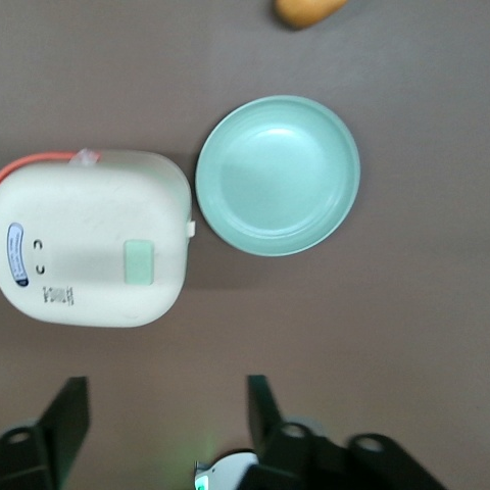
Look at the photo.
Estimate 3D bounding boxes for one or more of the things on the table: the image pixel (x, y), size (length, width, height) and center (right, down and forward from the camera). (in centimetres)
- light blue plate: [278, 175], [19.5, 19.3, 2.1], [3.7, -8.4, 51.1] cm

